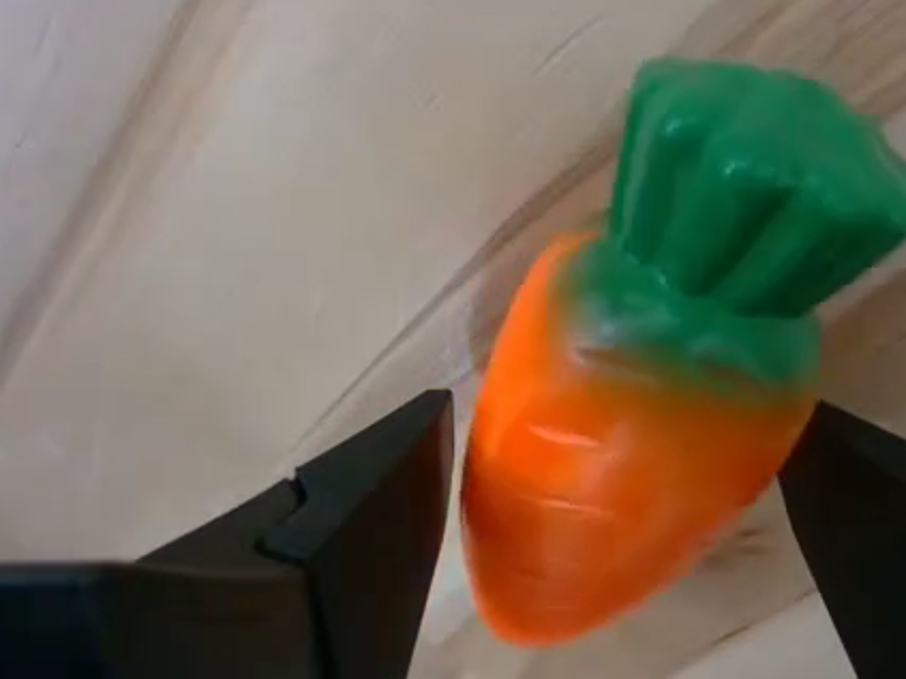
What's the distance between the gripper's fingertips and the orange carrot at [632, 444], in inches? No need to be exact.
1
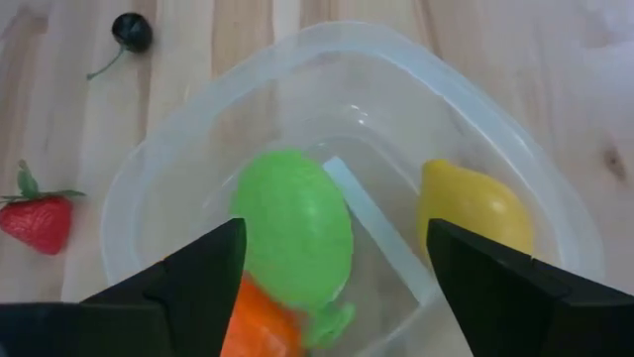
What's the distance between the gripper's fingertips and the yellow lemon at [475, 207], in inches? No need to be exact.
2
